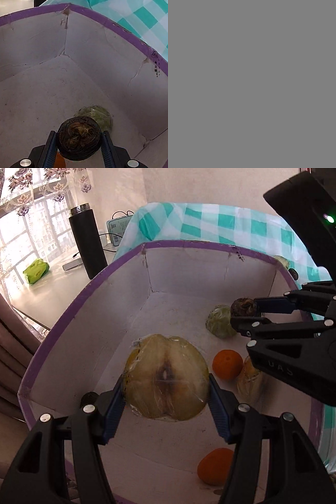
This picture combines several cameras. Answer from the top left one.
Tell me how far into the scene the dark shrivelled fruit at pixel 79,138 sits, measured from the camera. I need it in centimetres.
The dark shrivelled fruit at pixel 79,138 sits about 10.4cm away.
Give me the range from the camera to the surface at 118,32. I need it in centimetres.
19.8cm from the camera.
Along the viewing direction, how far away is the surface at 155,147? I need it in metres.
Estimated at 0.155m.
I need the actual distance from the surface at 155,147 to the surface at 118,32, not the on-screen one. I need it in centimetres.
Straight line: 16.1cm.
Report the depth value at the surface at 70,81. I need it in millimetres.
The surface at 70,81 sits about 266mm away.
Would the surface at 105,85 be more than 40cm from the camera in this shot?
No
